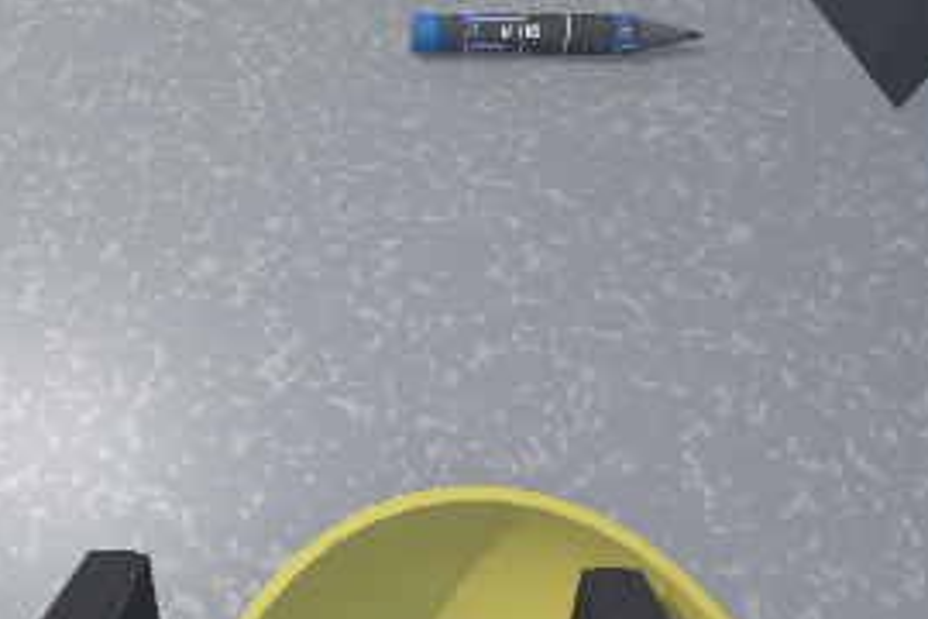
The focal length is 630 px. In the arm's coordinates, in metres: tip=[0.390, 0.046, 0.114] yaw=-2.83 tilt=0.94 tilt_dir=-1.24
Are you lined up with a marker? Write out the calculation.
Marker: at (541, 32)
Spot straight below the gripper: (367, 608)
Error right in the image ≈ 0.061 m
Error up in the image ≈ 0.204 m
Image right, in the arm's axes = (cos(yaw), sin(yaw)) = (cos(-2.83), sin(-2.83)) = (-0.952, -0.307)
Image up, in the arm's axes = (-sin(yaw), cos(yaw)) = (0.307, -0.952)
Move = error right × image right + error up × image up = 0.061 × (-0.952, -0.307) + 0.204 × (0.307, -0.952) = (0.005, -0.213) m
New position = tip + move = (0.390, 0.046) + (0.005, -0.213) = (0.395, -0.167) m
Distance to move = √(0.005² + (-0.213)²) = 0.213 m
Lined up (within 0.02 m)? 0.213 ≥ 0.02, so no
